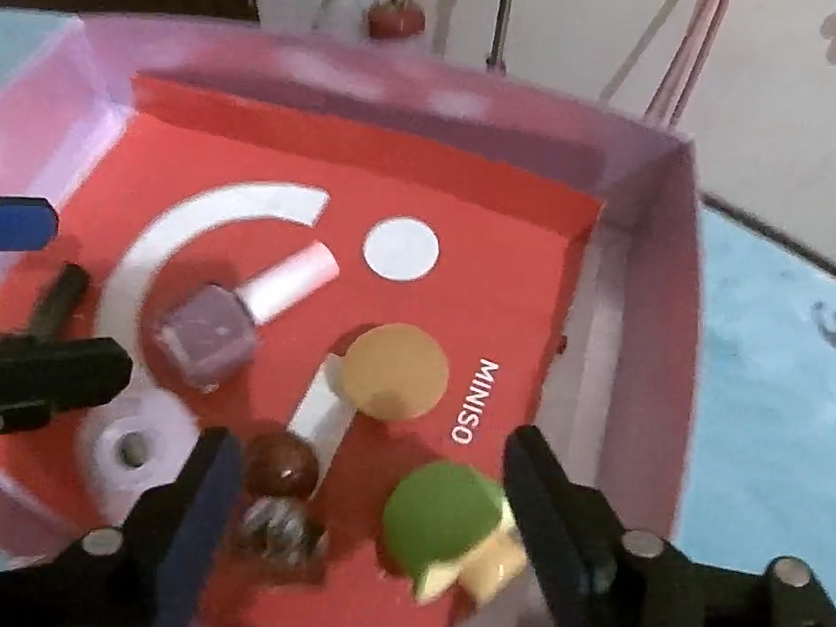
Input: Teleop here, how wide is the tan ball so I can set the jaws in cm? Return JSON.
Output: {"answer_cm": 4}
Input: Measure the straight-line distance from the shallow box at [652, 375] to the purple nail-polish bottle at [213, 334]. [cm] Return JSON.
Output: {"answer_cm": 16}
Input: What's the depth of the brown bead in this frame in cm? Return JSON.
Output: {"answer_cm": 17}
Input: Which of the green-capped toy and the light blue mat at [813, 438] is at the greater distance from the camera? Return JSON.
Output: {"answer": "light blue mat"}
